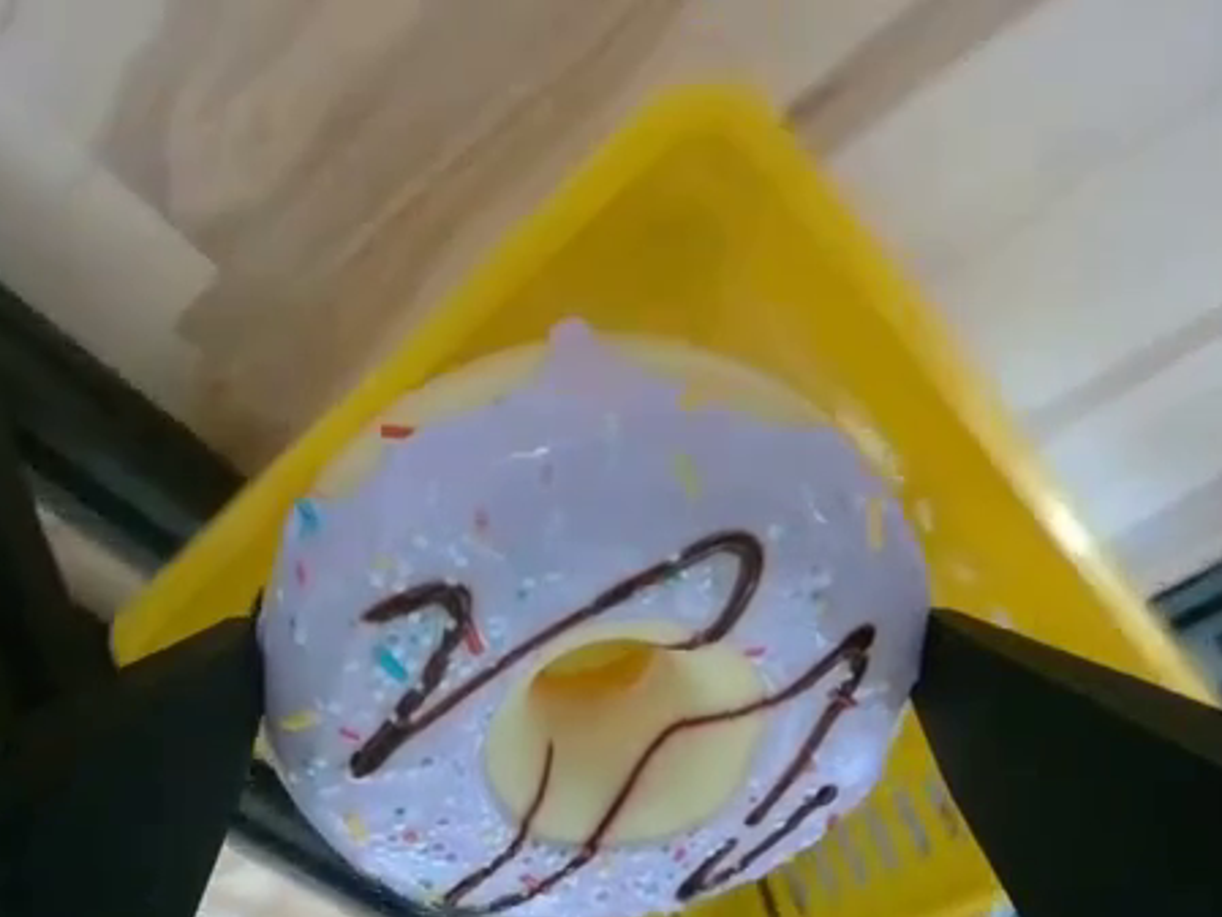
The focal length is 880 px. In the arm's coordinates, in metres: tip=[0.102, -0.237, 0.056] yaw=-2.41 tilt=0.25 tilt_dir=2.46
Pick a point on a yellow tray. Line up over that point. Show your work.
Yellow tray: pixel (695, 243)
Spot straight below the gripper: (598, 648)
Gap right in the image ≈ 0.022 m
Gap up in the image ≈ 0.030 m
Image right, in the arm's axes = (cos(yaw), sin(yaw)) = (cos(-2.41), sin(-2.41)) = (-0.744, -0.668)
Image up, in the arm's axes = (-sin(yaw), cos(yaw)) = (0.668, -0.744)
Move = gap right × image right + gap up × image up = 0.022 × (-0.744, -0.668) + 0.030 × (0.668, -0.744) = (0.004, -0.037) m
Goal = tip + move = (0.102, -0.237) + (0.004, -0.037) = (0.106, -0.274) m
Length of the move = √(0.004² + (-0.037)²) = 0.037 m
Already lined up (within 0.02 m)? 0.037 ≥ 0.02, so no
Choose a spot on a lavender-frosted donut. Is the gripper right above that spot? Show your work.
Lavender-frosted donut: pixel (605, 510)
Spot straight below the gripper: (598, 648)
Gap right in the image ≈ -0.001 m
Gap up in the image ≈ 0.027 m
Image right, in the arm's axes = (cos(yaw), sin(yaw)) = (cos(-2.41), sin(-2.41)) = (-0.744, -0.668)
Image up, in the arm's axes = (-sin(yaw), cos(yaw)) = (0.668, -0.744)
Move = gap right × image right + gap up × image up = -0.001 × (-0.744, -0.668) + 0.027 × (0.668, -0.744) = (0.019, -0.019) m
Goal = tip + move = (0.102, -0.237) + (0.019, -0.019) = (0.121, -0.256) m
Length of the move = √(0.019² + (-0.019)²) = 0.027 m
Lined up (within 0.02 m)? 0.027 ≥ 0.02, so no
